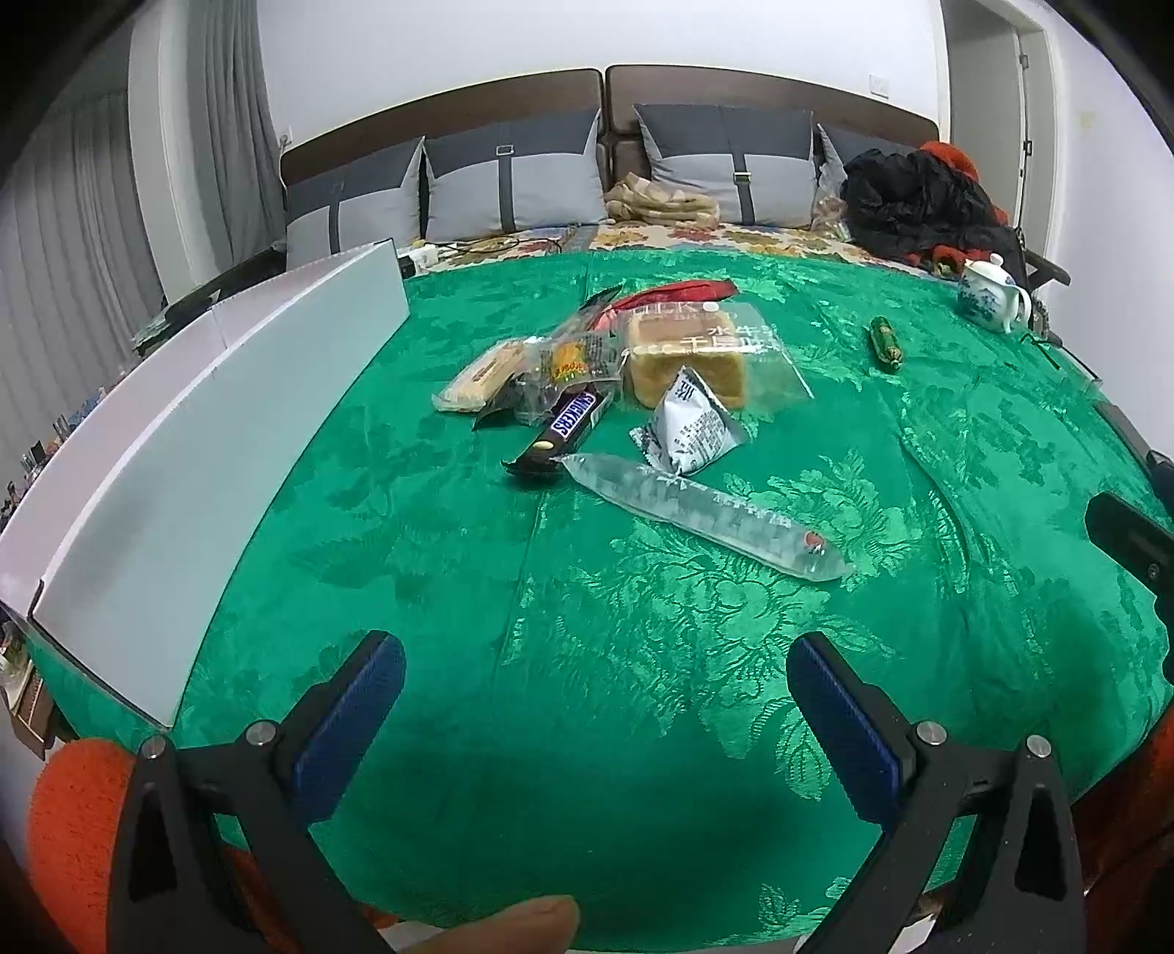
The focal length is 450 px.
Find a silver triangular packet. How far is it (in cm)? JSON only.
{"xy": [690, 434], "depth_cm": 22.4}
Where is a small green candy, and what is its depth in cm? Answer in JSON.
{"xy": [886, 343], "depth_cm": 31.7}
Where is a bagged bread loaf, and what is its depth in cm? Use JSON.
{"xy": [690, 353], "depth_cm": 25.3}
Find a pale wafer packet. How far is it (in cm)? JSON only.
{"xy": [481, 375], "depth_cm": 30.7}
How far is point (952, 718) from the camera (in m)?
0.13
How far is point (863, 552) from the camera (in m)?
0.19
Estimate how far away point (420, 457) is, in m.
0.27
